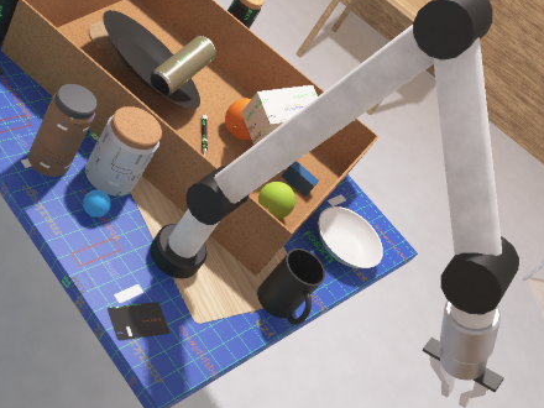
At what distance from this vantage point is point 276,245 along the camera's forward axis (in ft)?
4.150

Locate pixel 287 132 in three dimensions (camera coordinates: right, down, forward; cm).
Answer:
(2.0, -9.2, 101.6)

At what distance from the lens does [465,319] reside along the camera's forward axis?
92.4cm

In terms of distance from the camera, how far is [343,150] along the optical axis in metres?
1.596

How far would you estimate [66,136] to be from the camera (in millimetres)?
1159

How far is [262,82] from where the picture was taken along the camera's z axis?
160.8 centimetres

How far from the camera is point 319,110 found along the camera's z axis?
3.207 feet

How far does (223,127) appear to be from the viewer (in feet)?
4.985

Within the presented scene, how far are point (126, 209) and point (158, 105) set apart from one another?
28.0 centimetres

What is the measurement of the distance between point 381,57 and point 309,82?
0.653 metres

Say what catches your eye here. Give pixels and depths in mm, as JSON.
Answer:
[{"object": "can", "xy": [183, 66], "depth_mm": 1396}, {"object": "card", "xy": [137, 320], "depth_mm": 1139}, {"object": "jar", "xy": [62, 130], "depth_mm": 1150}]

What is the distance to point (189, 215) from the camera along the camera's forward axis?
1.165 meters

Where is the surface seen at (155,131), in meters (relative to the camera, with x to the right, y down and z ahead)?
(-0.183, -0.113, 1.217)
